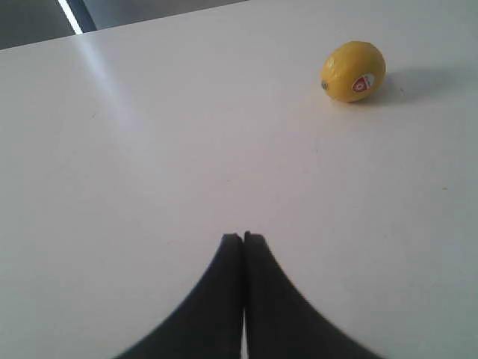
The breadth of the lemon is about 0.061 meters.
